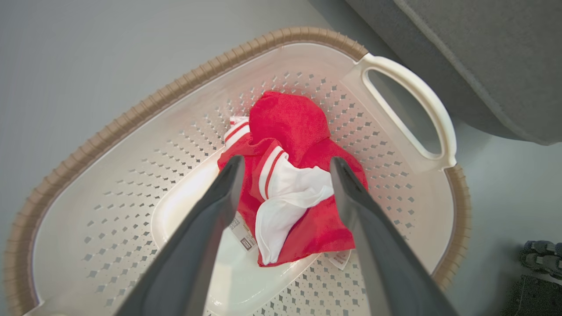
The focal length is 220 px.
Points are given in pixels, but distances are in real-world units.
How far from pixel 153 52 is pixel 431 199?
38.4 cm

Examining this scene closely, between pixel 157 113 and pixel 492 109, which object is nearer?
pixel 157 113

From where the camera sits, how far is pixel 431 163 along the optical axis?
190 millimetres

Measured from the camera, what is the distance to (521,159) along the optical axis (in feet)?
1.283

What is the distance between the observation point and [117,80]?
288 millimetres

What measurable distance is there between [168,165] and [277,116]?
0.120m

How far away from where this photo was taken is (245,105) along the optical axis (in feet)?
0.732

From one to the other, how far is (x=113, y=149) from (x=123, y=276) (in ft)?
0.375

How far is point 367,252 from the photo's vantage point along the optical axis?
65 millimetres

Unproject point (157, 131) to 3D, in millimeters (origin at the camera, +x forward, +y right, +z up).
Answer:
(163, -94, 15)

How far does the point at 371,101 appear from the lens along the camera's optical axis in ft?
0.670

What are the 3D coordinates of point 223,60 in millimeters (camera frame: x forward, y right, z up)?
(157, -42, 67)

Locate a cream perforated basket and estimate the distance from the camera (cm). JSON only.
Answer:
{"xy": [132, 175], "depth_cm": 17.6}

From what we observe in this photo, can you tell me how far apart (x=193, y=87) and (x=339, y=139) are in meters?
0.187

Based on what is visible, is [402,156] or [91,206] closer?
[91,206]

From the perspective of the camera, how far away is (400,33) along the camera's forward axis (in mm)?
281

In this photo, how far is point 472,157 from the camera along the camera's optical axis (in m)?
0.370

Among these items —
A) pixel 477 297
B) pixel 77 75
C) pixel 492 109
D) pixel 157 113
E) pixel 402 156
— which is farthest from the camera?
pixel 477 297

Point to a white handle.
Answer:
(421, 110)
